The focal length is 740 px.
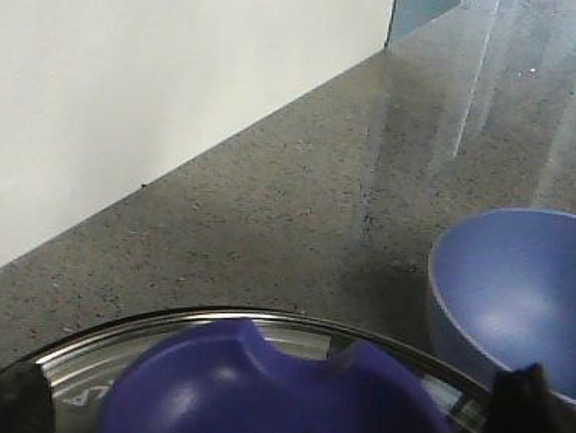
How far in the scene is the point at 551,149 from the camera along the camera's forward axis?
63.0cm

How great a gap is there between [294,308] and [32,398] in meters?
0.341

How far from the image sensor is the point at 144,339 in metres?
0.210

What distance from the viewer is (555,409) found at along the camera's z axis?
10.1 centimetres

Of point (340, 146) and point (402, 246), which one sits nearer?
point (402, 246)

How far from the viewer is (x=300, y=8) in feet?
2.004

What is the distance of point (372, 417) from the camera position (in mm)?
142

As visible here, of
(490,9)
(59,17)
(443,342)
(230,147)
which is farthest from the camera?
(490,9)

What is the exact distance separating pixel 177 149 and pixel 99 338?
35.5 cm

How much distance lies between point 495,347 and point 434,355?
1.32 inches

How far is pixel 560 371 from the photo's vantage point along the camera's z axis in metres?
0.410

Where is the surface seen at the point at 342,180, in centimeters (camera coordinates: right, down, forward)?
(4.0, -2.6, 55.3)

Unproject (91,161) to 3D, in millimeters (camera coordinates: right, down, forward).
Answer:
(-126, -35, 475)

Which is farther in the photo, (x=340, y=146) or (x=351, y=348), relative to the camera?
(x=340, y=146)

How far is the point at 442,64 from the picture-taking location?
74.2 cm

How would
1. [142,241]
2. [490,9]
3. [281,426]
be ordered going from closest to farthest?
1. [281,426]
2. [142,241]
3. [490,9]

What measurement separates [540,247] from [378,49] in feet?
1.314

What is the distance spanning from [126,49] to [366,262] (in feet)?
0.662

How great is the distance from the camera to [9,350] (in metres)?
0.385

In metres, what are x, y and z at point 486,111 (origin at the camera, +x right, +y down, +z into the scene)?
(0.178, -0.095, 0.674)

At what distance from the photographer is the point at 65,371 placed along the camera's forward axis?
0.641 ft

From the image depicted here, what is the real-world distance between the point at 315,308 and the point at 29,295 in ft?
0.535
